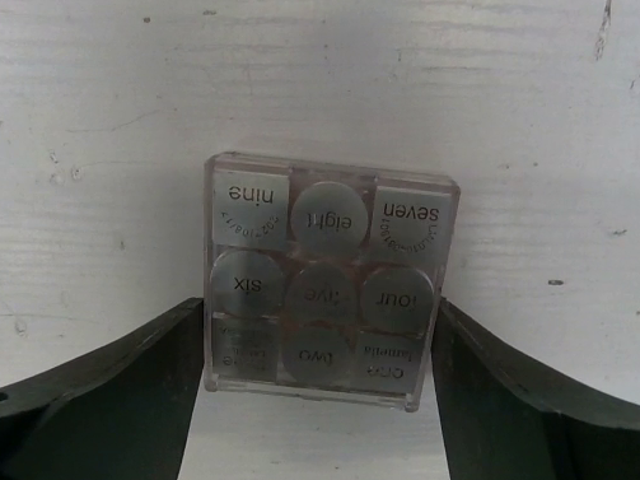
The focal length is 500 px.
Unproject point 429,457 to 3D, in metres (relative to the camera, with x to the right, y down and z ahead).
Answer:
(0.038, 0.075, 0.167)

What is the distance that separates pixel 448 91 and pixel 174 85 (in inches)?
2.78

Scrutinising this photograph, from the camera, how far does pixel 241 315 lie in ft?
0.459

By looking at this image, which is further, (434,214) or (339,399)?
(339,399)

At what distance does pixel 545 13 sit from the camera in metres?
0.120

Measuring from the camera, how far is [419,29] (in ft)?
0.403

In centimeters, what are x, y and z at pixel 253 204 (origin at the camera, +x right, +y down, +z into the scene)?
(-1.7, -0.9, 12.9)

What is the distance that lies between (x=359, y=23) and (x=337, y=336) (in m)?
0.082

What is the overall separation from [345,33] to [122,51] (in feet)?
0.186

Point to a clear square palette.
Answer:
[320, 276]

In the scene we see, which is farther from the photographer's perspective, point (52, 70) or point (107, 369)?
point (52, 70)

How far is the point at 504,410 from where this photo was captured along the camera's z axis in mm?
79

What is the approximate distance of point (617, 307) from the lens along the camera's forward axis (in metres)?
0.144

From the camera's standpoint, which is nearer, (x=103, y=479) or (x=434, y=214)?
(x=103, y=479)

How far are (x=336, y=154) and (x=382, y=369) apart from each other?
0.063m

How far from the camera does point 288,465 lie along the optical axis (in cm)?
17.2

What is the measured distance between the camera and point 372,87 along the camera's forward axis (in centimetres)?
12.8

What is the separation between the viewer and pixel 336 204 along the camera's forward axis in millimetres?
127
